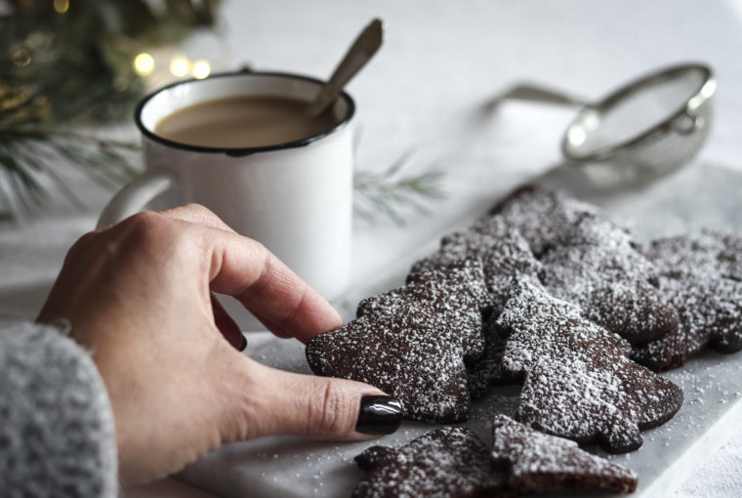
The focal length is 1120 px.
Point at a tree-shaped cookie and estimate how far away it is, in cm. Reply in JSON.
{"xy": [413, 342], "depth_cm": 39.5}
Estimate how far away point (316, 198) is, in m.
0.428
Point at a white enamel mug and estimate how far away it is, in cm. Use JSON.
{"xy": [256, 178], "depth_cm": 41.5}
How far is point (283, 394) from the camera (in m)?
0.354
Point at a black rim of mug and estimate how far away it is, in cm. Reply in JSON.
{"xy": [253, 148], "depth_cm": 40.8}
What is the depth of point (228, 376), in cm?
34.6
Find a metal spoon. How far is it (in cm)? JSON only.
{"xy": [349, 66], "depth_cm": 44.6}
